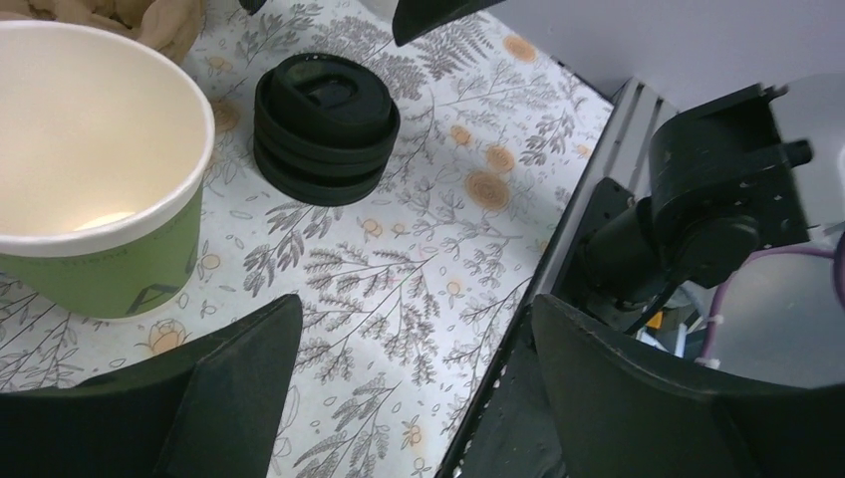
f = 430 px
Which thirds line would the cup have to cross the centre of the frame to reach: left or right?
A. left B. right
B

If the cup were knocked directly away from the lid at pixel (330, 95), would it slide toward the right or left edge of the picture?
A. right B. left
B

Suppose both were swapped for identical balls at the same spots. Which ball would appear tinier, the lid or the cup?
A. the lid B. the cup
A

Suppose both were swapped for identical balls at the same spots. Which ball would appear larger, the cup or the lid?
A. the cup B. the lid
A

